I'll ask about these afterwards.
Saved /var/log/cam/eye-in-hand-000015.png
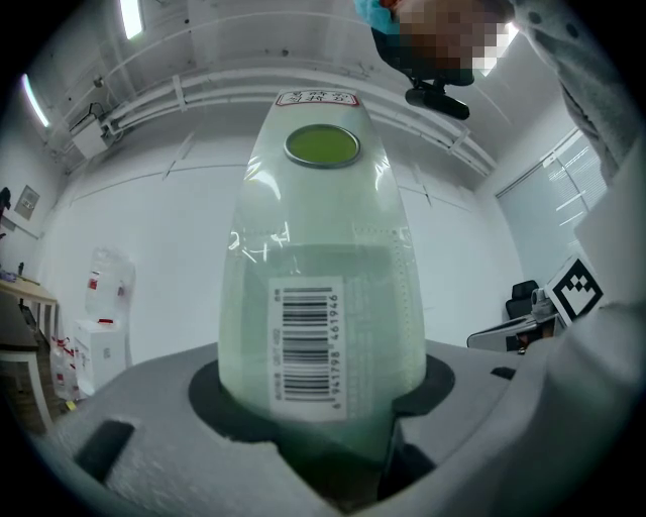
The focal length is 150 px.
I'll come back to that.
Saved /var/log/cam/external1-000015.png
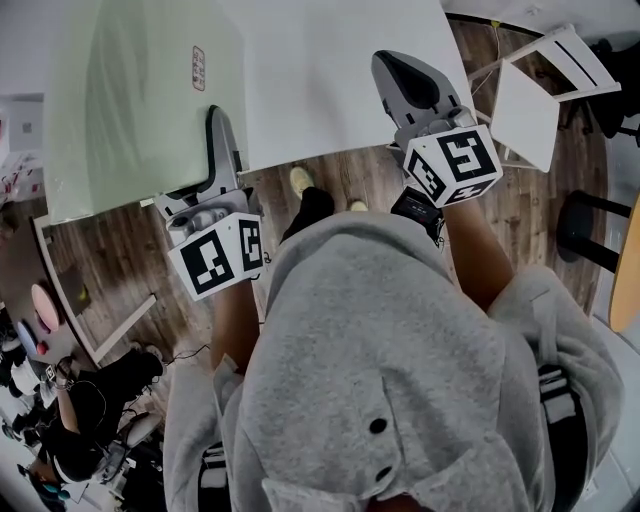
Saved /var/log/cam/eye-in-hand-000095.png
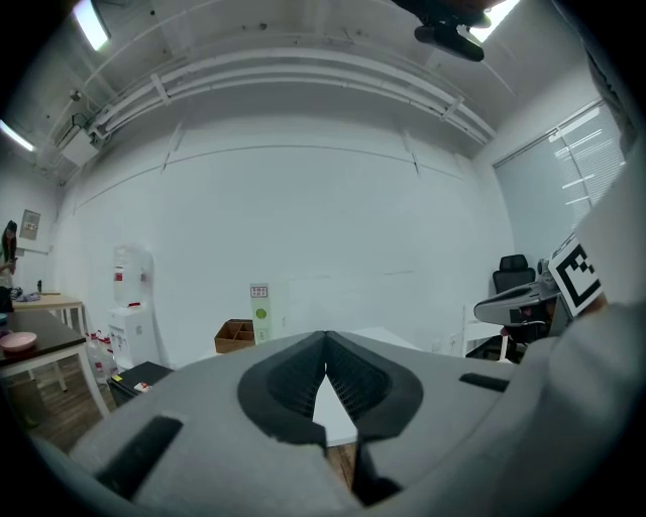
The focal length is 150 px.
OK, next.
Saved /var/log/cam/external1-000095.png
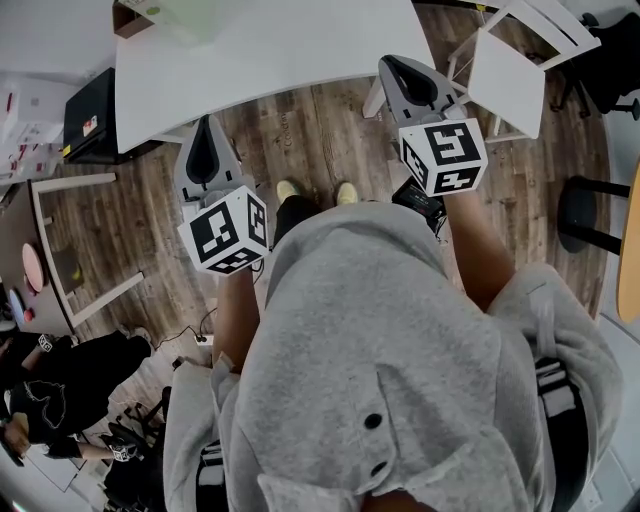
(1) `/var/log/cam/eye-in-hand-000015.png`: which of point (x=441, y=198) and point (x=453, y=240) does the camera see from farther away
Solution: point (x=441, y=198)
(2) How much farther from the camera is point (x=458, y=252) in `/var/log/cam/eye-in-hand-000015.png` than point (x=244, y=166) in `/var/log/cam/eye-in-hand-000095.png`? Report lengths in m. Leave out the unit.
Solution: 0.16
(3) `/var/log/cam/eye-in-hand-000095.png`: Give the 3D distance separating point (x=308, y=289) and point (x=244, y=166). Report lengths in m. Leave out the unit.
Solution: 1.10
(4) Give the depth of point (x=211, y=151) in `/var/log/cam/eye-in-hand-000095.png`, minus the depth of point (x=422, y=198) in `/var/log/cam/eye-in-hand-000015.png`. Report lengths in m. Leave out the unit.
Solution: -0.32
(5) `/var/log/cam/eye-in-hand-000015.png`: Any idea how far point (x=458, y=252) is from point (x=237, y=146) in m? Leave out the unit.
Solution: 2.35
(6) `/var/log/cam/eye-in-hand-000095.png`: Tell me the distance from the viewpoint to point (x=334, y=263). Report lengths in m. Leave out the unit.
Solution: 1.06
